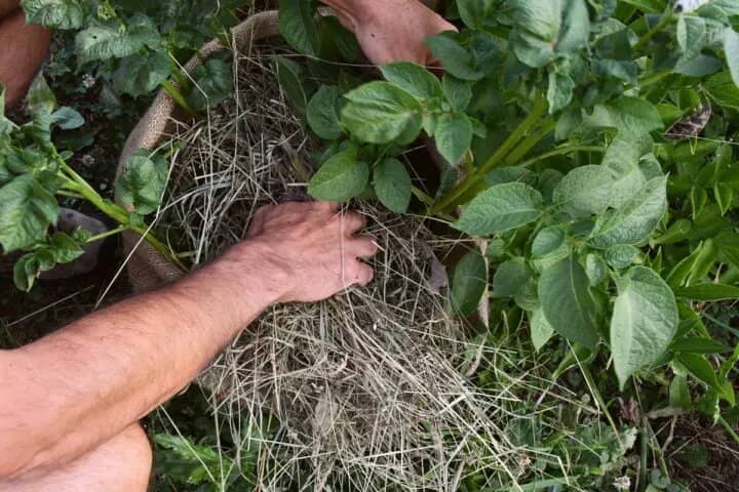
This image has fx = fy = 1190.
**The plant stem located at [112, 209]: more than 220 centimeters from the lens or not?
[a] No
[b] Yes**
a

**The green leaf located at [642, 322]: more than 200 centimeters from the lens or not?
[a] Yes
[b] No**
b

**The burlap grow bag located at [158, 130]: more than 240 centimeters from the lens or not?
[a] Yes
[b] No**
b

